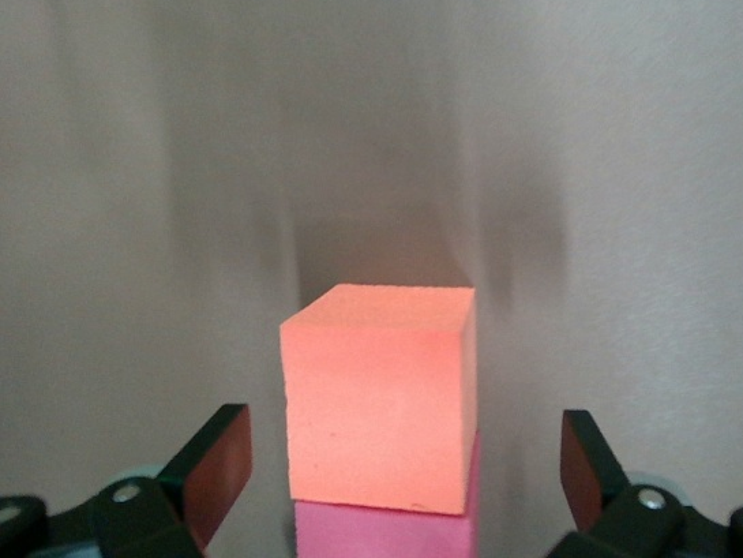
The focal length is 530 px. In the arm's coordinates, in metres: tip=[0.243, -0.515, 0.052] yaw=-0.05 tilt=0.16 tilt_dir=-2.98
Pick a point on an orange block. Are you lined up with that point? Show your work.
Orange block: pixel (382, 393)
Spot straight below the gripper: (410, 429)
Offset right in the image ≈ -0.009 m
Offset up in the image ≈ 0.012 m
Image right, in the arm's axes = (cos(yaw), sin(yaw)) = (cos(-0.05), sin(-0.05)) = (0.999, -0.050)
Image up, in the arm's axes = (-sin(yaw), cos(yaw)) = (0.050, 0.999)
Move = offset right × image right + offset up × image up = -0.009 × (0.999, -0.050) + 0.012 × (0.050, 0.999) = (-0.008, 0.012) m
Goal = tip + move = (0.243, -0.515) + (-0.008, 0.012) = (0.235, -0.503) m
Distance to move = √((-0.008)² + 0.012²) = 0.014 m
Lined up (within 0.02 m)? 0.014 < 0.02, so yes
